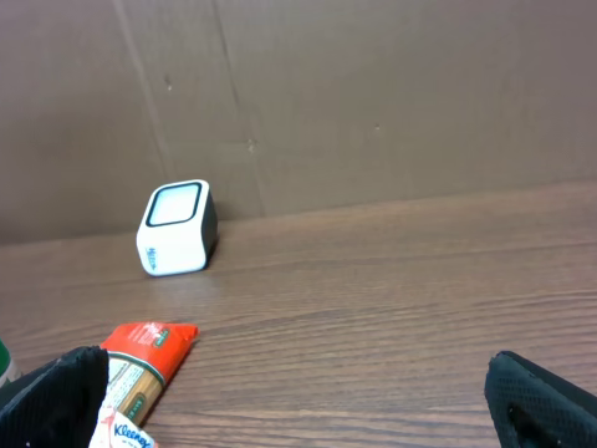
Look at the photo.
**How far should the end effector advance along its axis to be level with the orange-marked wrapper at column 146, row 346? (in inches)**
8.1 inches ahead.

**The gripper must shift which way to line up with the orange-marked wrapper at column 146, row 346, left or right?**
Left, I think.

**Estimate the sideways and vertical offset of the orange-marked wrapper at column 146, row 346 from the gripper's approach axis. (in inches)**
Move 5.3 inches left and 7.0 inches down.

